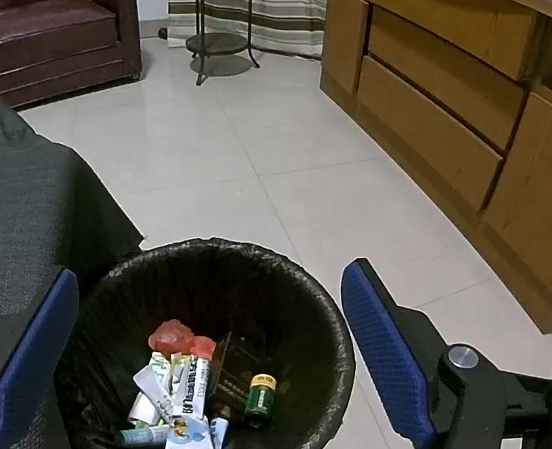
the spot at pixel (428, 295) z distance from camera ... 97.5cm
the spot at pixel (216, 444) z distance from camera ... 33.4cm
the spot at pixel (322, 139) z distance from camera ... 146.0cm
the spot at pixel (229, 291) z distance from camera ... 41.1cm
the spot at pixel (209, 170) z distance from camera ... 129.4cm
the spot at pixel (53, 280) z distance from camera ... 9.6cm
